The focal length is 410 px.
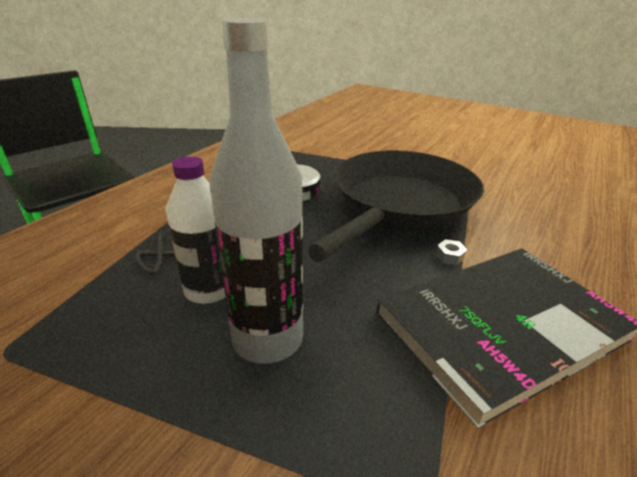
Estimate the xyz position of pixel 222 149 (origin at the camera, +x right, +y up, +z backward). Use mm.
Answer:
(-73, 68, -311)

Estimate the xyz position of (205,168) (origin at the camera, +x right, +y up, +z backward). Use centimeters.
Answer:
(-22.0, 13.7, -79.8)

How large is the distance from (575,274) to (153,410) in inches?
20.74

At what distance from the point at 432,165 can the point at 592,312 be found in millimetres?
384

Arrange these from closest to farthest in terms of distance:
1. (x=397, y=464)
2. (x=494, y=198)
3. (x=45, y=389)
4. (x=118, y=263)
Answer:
(x=397, y=464)
(x=45, y=389)
(x=118, y=263)
(x=494, y=198)

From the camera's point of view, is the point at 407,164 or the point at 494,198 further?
the point at 407,164

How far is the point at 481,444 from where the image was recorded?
0.345 meters

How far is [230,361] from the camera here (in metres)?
0.411

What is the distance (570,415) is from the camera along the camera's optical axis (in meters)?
0.369

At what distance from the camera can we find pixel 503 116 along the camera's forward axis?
1111mm

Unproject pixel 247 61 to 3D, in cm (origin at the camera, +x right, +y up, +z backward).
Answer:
(-4.8, 11.9, -27.5)

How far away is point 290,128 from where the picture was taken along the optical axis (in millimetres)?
1000

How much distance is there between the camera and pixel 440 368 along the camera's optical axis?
0.388 meters

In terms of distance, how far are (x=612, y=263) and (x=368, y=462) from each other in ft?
1.491

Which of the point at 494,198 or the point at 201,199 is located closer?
the point at 201,199

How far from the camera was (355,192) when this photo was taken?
714 mm

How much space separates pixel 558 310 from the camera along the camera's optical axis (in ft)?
1.474

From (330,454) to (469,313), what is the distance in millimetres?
210

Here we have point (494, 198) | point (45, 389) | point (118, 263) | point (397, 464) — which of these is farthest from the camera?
point (494, 198)

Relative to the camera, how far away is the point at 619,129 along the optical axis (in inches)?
40.87

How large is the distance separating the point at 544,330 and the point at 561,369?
49 millimetres

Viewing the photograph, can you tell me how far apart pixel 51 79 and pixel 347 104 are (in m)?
1.437

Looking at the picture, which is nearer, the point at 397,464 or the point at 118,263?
the point at 397,464
